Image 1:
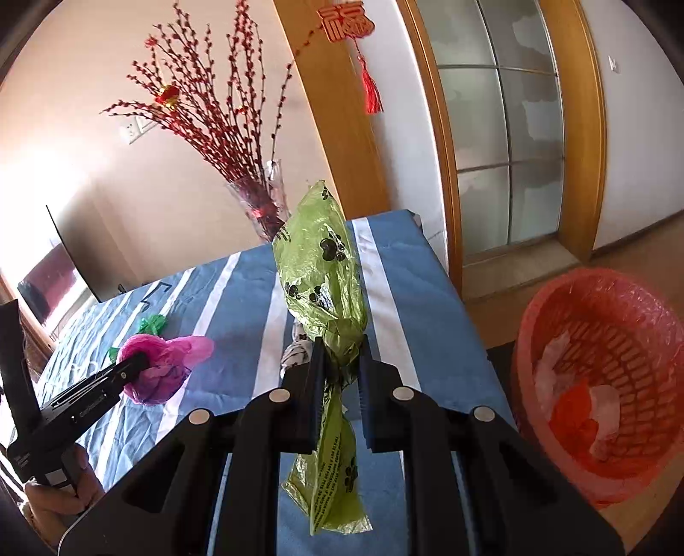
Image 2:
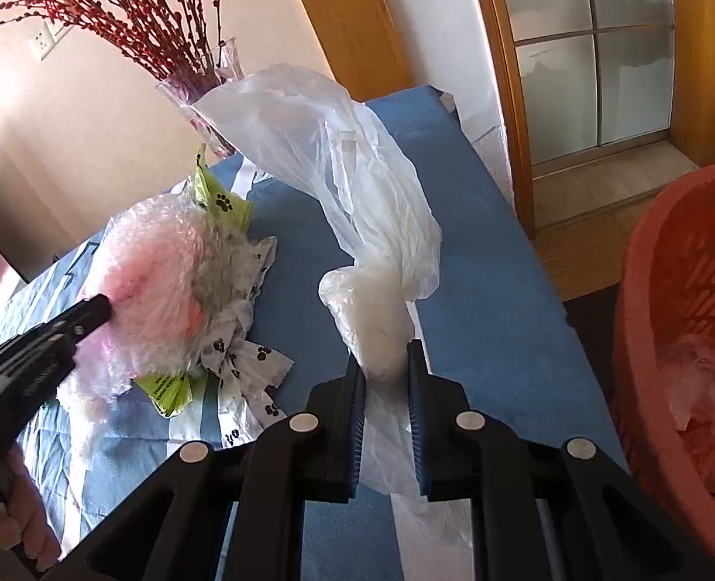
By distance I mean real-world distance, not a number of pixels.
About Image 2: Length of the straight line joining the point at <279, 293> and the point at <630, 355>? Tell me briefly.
It's about 204 mm.
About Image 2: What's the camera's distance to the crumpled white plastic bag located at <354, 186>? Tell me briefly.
Estimated at 116 mm.
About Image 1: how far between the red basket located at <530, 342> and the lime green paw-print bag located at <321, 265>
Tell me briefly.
roughly 220 mm
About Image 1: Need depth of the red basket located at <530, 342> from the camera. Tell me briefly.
205 mm from the camera.
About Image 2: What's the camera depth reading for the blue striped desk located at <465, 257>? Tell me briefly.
I'd say 193 mm.
